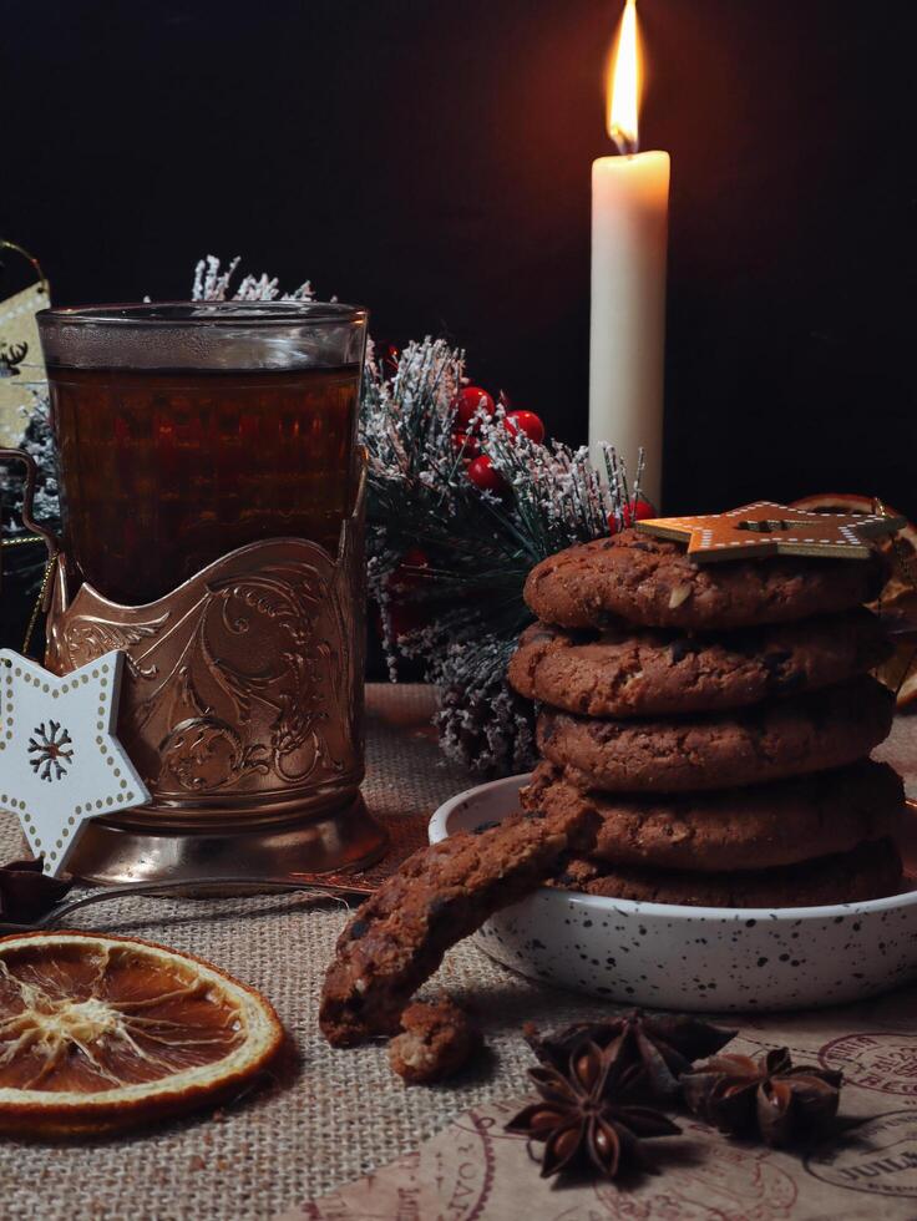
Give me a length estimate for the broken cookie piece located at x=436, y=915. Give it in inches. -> approximately 2.4 inches
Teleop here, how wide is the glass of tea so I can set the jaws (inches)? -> approximately 2.8 inches
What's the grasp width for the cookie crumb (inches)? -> approximately 0.6 inches
